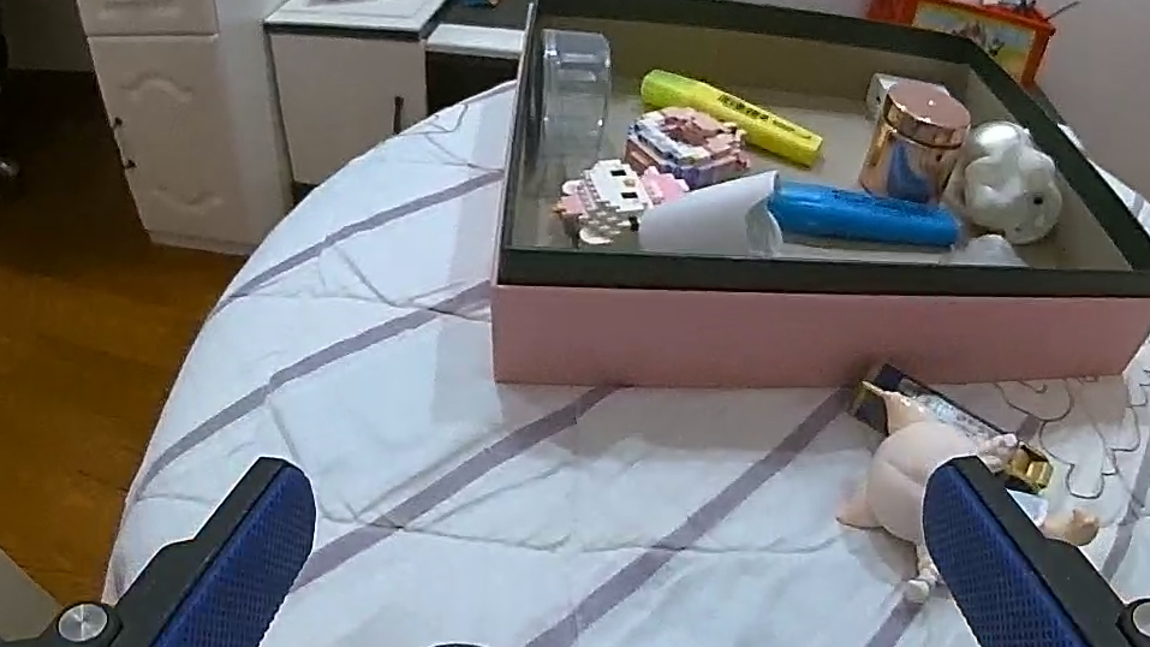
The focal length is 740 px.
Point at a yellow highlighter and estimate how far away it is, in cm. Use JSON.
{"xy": [733, 114], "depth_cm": 37.5}
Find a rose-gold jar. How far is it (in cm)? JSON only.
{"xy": [913, 144], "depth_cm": 33.0}
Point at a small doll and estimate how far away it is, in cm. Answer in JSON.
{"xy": [895, 482], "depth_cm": 20.4}
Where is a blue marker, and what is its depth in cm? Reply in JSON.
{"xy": [859, 217], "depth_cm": 32.2}
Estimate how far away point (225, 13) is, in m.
1.00
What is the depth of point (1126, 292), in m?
0.25
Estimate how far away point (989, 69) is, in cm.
39.9
